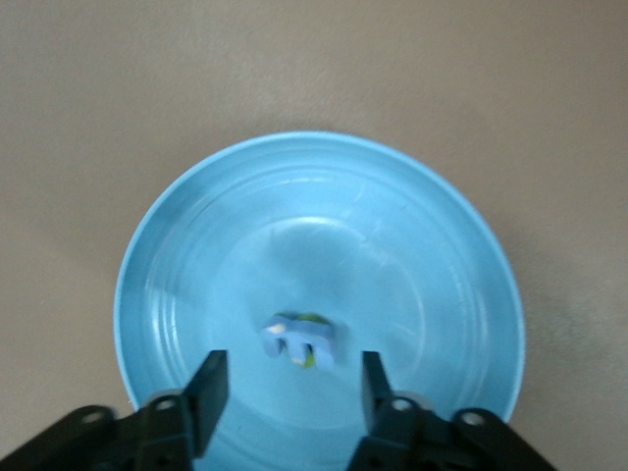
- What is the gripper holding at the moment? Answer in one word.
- Nothing
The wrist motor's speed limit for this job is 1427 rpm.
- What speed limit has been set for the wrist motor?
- The wrist motor's speed limit is 1427 rpm.
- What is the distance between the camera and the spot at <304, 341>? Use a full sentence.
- The depth of the spot at <304, 341> is 0.192 m.
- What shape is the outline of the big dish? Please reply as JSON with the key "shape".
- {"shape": "round"}
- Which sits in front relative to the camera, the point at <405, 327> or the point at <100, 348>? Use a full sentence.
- In the comparison between the point at <405, 327> and the point at <100, 348>, the closer to the camera is the point at <405, 327>.
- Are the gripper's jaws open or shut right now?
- Open, spread apart
